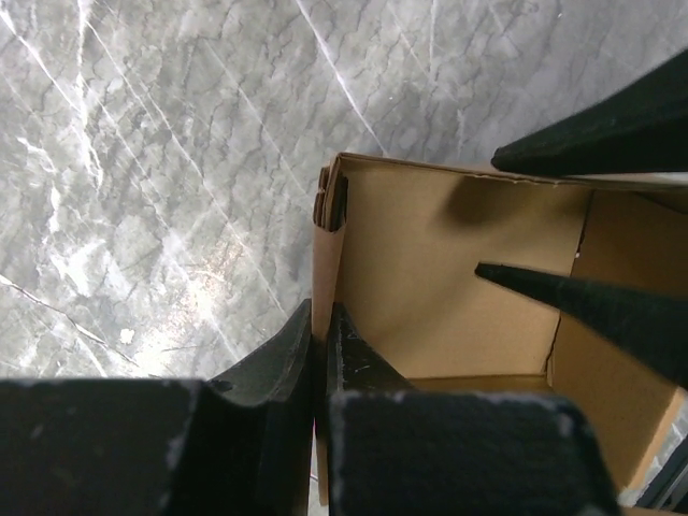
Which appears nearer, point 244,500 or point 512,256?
point 244,500

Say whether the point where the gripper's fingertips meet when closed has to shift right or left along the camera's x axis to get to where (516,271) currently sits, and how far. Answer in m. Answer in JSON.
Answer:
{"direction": "right", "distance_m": 0.055}

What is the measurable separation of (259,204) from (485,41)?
0.124 m

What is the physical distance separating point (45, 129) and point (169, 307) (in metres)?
0.090

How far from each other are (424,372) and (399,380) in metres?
0.121

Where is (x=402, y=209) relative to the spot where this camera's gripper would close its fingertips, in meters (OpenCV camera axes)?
(0.030, -0.038, 0.021)

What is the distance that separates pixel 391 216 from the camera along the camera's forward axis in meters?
0.171

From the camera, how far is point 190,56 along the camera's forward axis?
0.176 meters

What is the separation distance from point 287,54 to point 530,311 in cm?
15.7

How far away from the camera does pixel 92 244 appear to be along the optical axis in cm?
17.9

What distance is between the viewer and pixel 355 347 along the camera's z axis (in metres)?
0.100

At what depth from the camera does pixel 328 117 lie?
0.183 metres

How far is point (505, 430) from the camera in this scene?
3.2 cm

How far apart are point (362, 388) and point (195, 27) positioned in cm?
17.0

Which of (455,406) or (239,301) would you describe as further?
(239,301)

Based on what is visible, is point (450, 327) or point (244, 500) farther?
point (450, 327)

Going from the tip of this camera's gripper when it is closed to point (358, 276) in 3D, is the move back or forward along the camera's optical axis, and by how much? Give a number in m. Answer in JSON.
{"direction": "forward", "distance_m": 0.029}

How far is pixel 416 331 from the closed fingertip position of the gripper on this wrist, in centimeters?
5.7

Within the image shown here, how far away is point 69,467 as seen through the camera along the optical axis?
0.030 meters

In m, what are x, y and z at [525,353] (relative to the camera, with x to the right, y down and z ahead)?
(0.086, 0.043, 0.197)

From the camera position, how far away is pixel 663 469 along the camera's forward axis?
214 millimetres

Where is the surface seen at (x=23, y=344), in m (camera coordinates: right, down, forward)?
(-0.139, 0.036, 0.181)

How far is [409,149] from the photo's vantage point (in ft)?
0.616

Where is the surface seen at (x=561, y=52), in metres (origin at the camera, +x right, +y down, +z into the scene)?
(0.100, -0.095, 0.190)

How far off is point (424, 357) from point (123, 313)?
0.445ft
